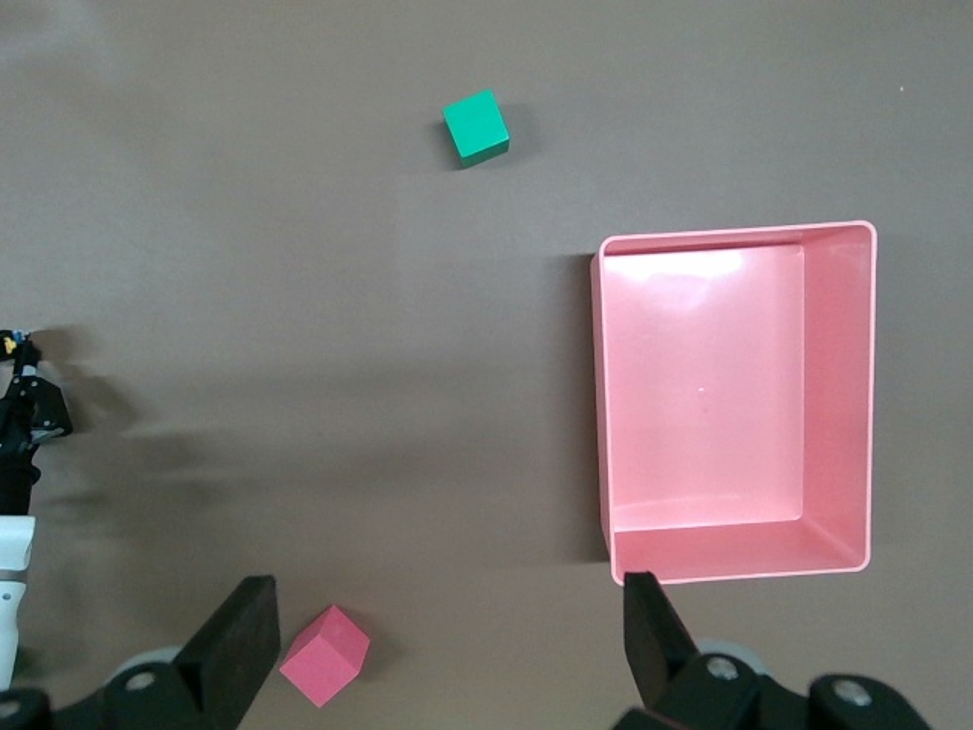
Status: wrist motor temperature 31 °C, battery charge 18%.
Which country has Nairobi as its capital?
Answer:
Nairobi is the capital of Kenya.
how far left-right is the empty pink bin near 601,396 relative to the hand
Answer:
right: 4.9 inches
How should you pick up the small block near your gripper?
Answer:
I should line my fingers up with two opposite flat faces and close them gently until the grip is firm.
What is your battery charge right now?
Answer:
My battery charge is at 18%.
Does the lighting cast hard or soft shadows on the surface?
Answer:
Mostly soft shadows.
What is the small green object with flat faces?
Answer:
It is a green cube-shaped block.
